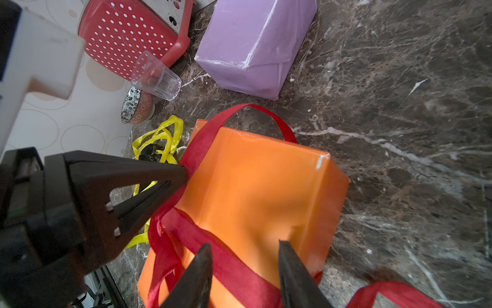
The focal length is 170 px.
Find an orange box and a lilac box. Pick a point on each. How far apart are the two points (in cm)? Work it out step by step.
Orange box: pixel (265, 193), depth ≈ 11.5 cm
Lilac box: pixel (253, 37), depth ≈ 20.6 cm
Offset across the image ≈ 15.3 cm
Depth offset = 20.6 - 11.5 = 9.1 cm
Distance = sqrt(offset across the image^2 + depth offset^2) = sqrt(15.3^2 + 9.1^2) = 17.8 cm
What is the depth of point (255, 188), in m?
0.12
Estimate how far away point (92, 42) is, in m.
0.42
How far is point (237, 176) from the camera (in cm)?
13.2
